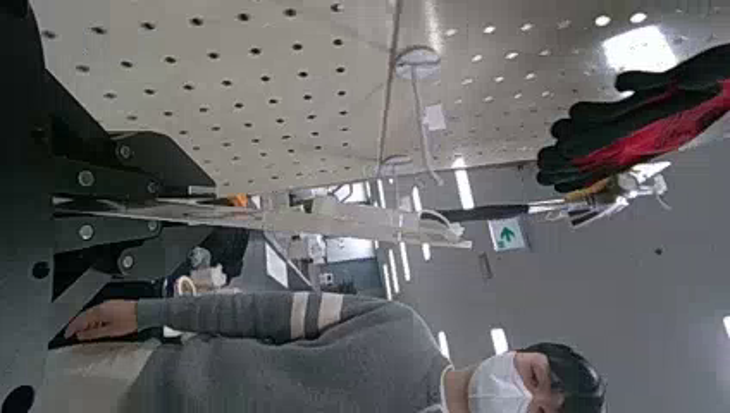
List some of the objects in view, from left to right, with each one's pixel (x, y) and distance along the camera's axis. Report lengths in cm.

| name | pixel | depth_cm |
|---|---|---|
| white face mask | [496, 386] | 72.2 |
| green exit sign | [505, 234] | 278.0 |
| black red glove | [667, 110] | 25.1 |

